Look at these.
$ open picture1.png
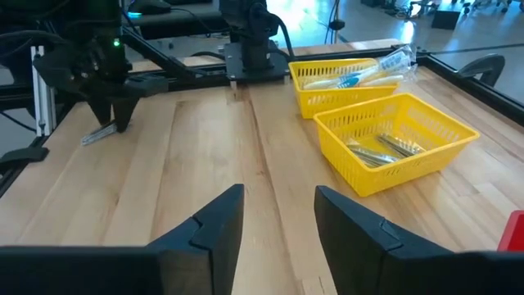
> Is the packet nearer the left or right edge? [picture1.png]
left
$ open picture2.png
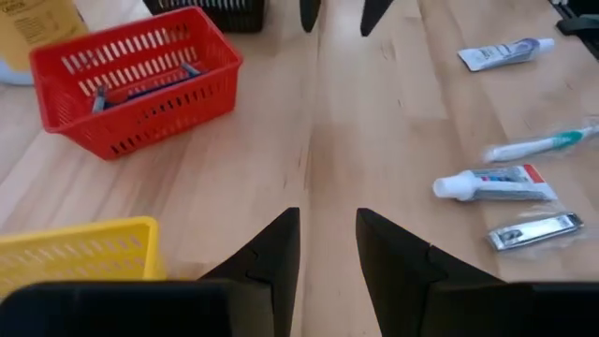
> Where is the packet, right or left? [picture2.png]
right
